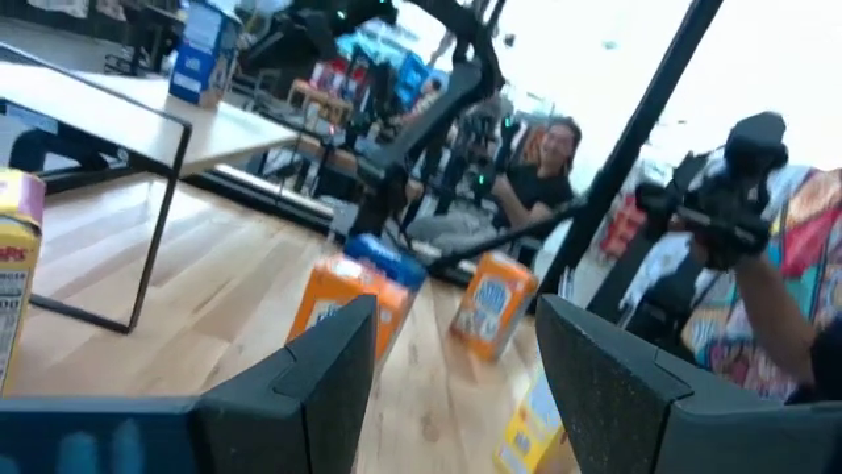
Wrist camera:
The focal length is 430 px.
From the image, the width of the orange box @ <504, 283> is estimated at 3 inches.
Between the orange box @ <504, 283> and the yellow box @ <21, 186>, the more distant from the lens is the orange box.
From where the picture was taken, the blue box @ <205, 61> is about 21 inches away.
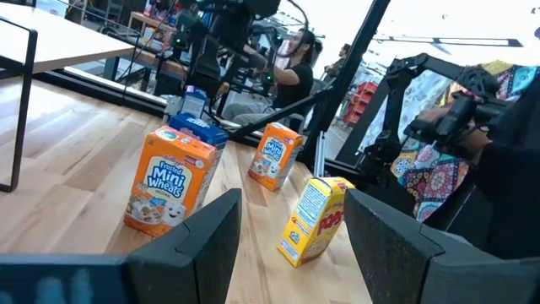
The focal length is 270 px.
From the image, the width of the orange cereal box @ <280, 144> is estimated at 3 inches.
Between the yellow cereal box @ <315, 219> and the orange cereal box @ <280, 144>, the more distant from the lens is the orange cereal box.
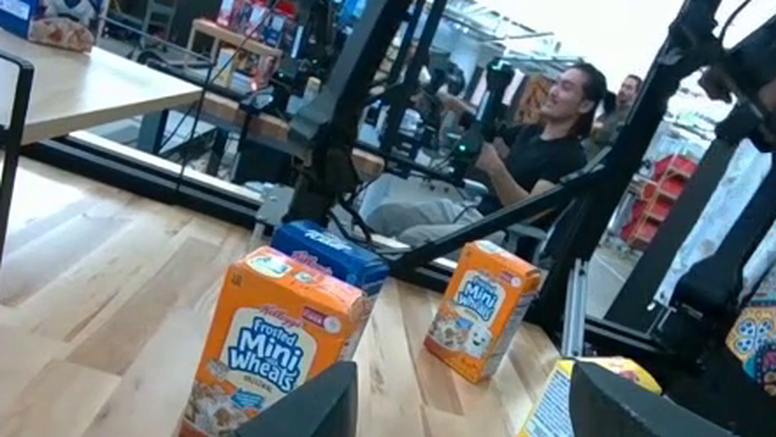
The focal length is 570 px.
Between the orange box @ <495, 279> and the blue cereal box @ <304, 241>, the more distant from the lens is the orange box.
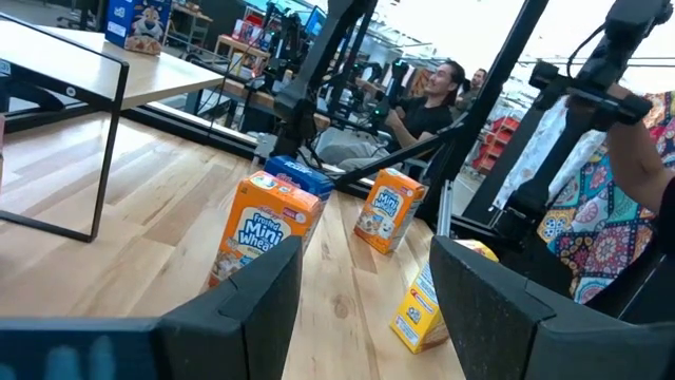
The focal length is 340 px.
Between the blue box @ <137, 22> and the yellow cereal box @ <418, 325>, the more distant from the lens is the blue box.
